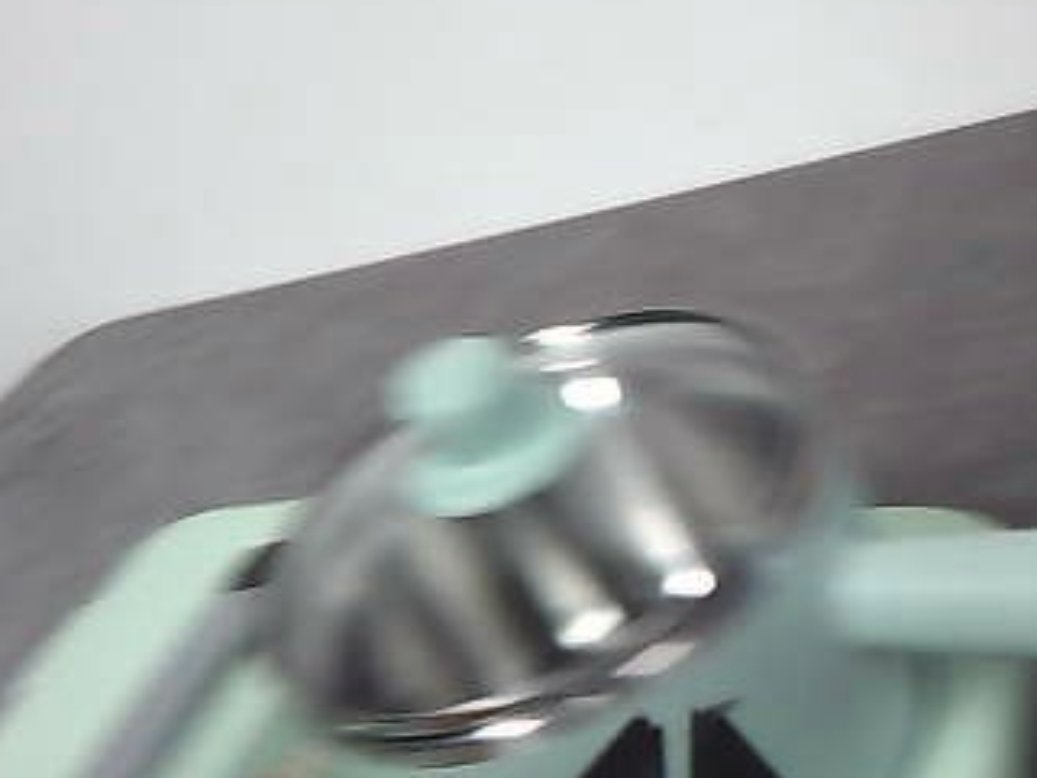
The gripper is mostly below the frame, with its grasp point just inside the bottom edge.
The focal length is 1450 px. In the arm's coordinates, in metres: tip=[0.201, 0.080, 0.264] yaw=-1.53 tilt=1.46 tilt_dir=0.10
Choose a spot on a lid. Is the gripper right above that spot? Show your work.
Lid: at (583, 485)
Spot straight below the gripper: below the image
Gap right in the image ≈ -0.062 m
Gap up in the image ≈ 0.210 m
Image right, in the arm's axes = (cos(yaw), sin(yaw)) = (cos(-1.53), sin(-1.53)) = (0.041, -0.999)
Image up, in the arm's axes = (-sin(yaw), cos(yaw)) = (0.999, 0.041)
Move = gap right · image right + gap up · image up = -0.062 · (0.041, -0.999) + 0.210 · (0.999, 0.041) = (0.207, 0.071) m
New position = tip + move = (0.201, 0.080) + (0.207, 0.071) = (0.408, 0.151) m
Length of the move = √(0.207² + 0.071²) = 0.219 m
Lined up (within 0.02 m)? 0.219 ≥ 0.02, so no
